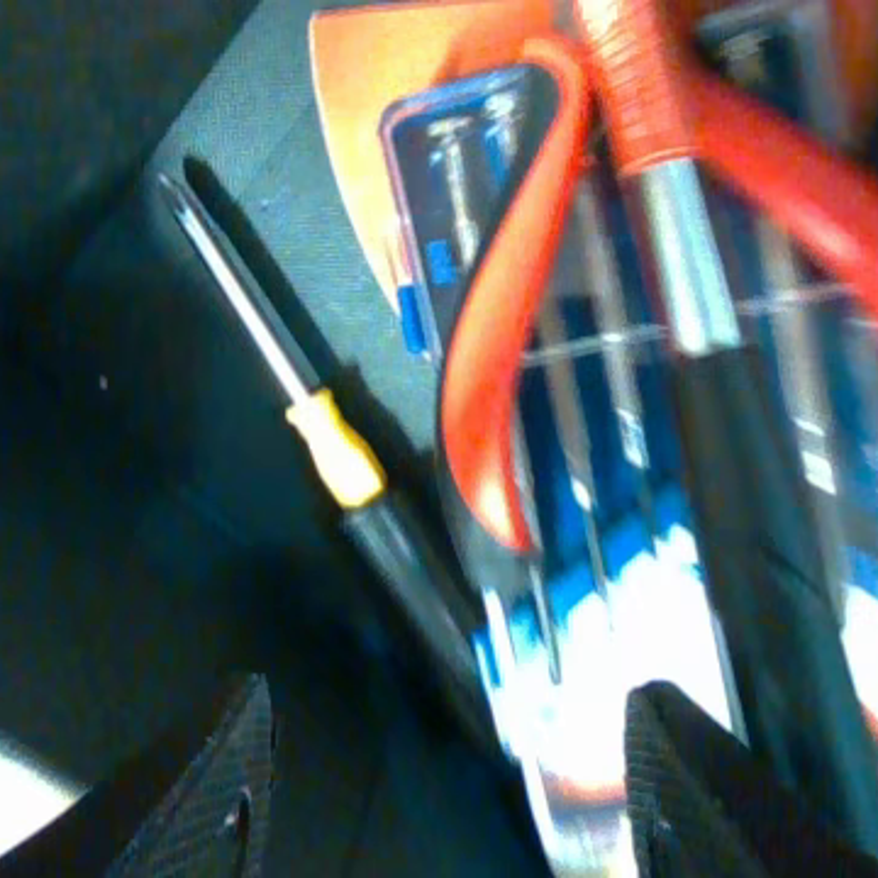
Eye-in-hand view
the screwdriver at [384, 528] side relative to gripper (left/right) - Left
forward distance from the jaw tips along the approach axis to the screwdriver at [384, 528] - 69 mm
